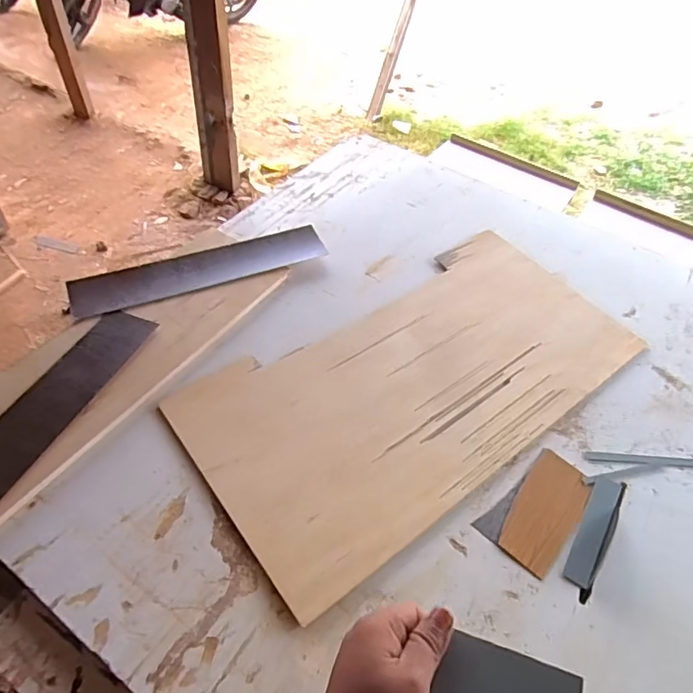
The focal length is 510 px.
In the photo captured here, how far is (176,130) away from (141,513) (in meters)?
2.330

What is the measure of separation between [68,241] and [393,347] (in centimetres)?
175.8

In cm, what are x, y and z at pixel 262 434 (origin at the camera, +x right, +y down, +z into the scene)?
(-12.8, 13.5, 78.7)

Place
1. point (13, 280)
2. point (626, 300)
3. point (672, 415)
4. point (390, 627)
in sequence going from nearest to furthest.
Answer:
point (390, 627) < point (672, 415) < point (626, 300) < point (13, 280)

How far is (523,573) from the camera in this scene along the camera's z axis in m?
0.678

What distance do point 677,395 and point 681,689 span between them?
1.469ft

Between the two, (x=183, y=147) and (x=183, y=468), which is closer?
(x=183, y=468)

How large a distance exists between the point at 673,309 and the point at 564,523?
20.81 inches

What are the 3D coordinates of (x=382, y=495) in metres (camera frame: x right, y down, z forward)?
(0.051, 0.210, 0.727)

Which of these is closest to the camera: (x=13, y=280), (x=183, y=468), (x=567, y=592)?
(x=567, y=592)

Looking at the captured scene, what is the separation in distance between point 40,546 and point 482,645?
22.16 inches

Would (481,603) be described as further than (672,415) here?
No

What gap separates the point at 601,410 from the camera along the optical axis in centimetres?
84.4

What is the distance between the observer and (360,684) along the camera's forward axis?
34.5 cm

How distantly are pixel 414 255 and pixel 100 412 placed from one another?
2.109 feet

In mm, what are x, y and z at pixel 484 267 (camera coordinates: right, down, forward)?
(273, -155, 1015)

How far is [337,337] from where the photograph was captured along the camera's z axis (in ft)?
2.960

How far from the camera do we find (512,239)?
110.3 centimetres

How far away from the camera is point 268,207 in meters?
1.123

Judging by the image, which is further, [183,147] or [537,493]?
[183,147]

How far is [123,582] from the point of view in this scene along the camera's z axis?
0.638 m

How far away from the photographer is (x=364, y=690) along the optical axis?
1.123 ft

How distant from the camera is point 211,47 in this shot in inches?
74.26
